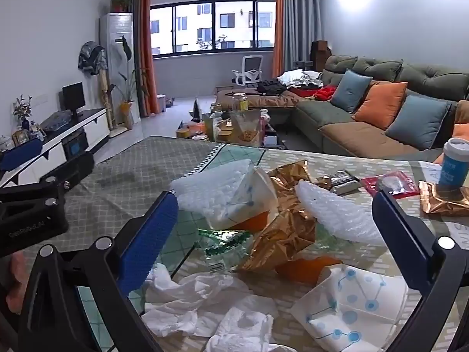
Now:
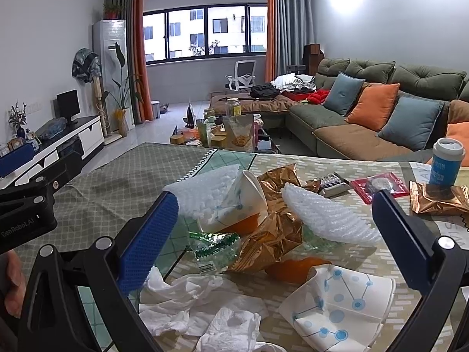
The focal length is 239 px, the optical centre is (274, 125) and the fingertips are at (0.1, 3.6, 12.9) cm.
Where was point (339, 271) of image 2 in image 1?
[352, 272]
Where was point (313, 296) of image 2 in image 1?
[327, 297]
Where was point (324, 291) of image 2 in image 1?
[337, 291]
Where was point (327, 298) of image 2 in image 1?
[340, 298]
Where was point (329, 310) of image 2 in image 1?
[342, 311]
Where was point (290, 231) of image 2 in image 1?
[303, 229]
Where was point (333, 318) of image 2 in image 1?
[346, 319]
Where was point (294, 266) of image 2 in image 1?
[306, 265]
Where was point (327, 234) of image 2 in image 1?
[342, 233]
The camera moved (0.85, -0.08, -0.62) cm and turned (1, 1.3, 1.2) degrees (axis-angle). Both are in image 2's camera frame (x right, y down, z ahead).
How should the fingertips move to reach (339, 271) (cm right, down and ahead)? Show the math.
Same point in image 1: (352, 272)
Lens distortion: too large to triangulate
Depth ≈ 15.9 cm
Right of the camera ≈ 5.2 cm
Down from the camera ≈ 11.7 cm
From the fingertips = (right, down, depth) - fingertips = (5.2, 11.7, 15.9) - (0.1, 3.6, 12.9) = (5.1, 8.1, 3.0) cm
If I closed now, would that point be between the fingertips? no
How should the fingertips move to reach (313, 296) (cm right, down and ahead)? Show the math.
Same point in image 1: (327, 297)
Lens distortion: too large to triangulate
Depth ≈ 13.1 cm
Right of the camera ≈ 2.7 cm
Down from the camera ≈ 11.8 cm
From the fingertips = (right, down, depth) - fingertips = (2.7, 11.8, 13.1) - (0.1, 3.6, 12.9) = (2.6, 8.2, 0.2) cm
If I closed now, would that point be between the fingertips? no
